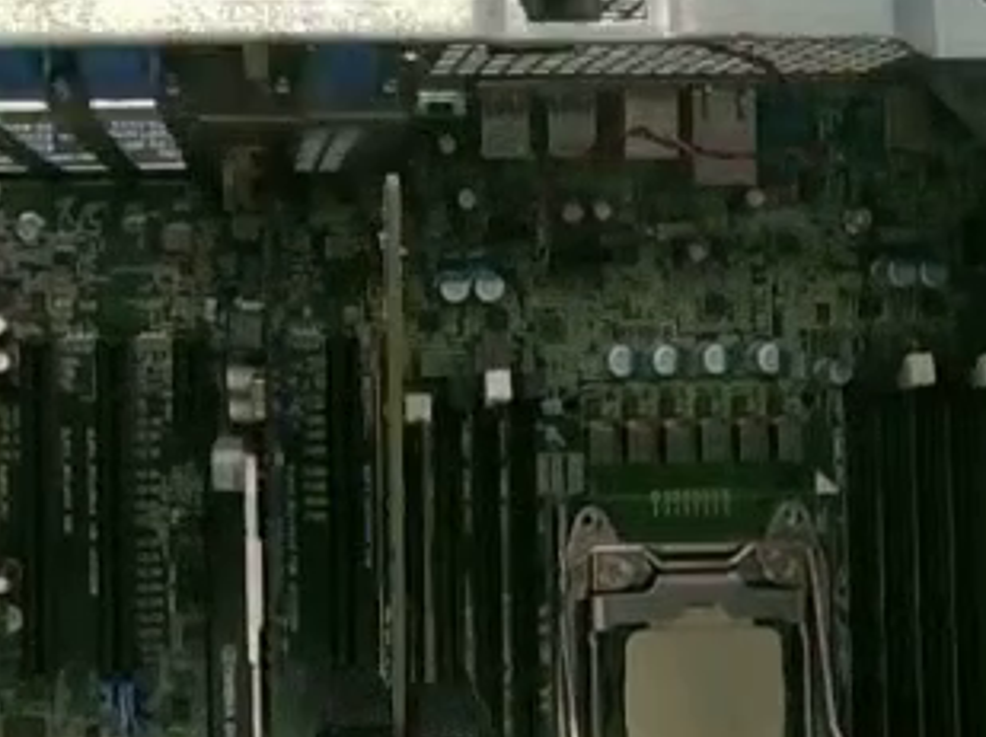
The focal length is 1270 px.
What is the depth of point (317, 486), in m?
0.343
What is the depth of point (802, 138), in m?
0.353
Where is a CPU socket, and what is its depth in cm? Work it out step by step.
Location: (706, 684)
Edges: (569, 673), (831, 673)
Size in the image = 831 - 569 = 262 px
True size ≈ 7.3 cm
Distance = focal length × true size / size in the image = 1270 × 7.3 / 262 = 35.4 cm
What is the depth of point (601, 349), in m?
0.348
